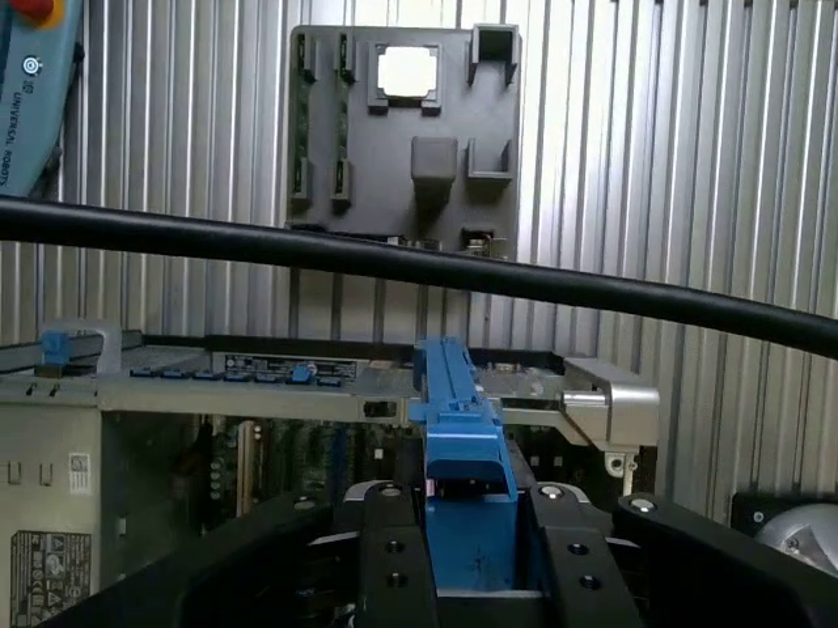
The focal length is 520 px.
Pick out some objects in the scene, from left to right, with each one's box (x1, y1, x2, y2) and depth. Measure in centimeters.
- gray plastic tray: [288, 25, 521, 254]; 45.9 cm
- round metal device: [757, 504, 838, 577]; 45.9 cm

